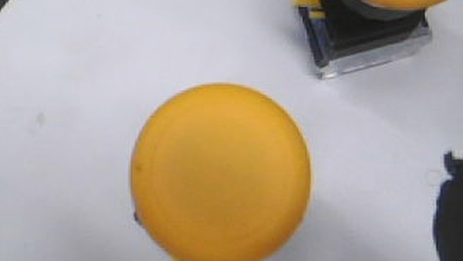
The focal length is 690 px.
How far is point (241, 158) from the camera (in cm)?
14.3
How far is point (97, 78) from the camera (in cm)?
22.8
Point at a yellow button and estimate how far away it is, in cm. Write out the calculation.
Location: (221, 162)
Opposite edges: (133, 194), (308, 159)
Apparent size = sqrt((308 - 133)**2 + (194 - 159)**2) = 178 px
Physical size ~ 3.7 cm
Depth = focal length * physical size / apparent size = 690 * 3.7 / 178 = 14.3 cm
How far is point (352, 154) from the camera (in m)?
0.22
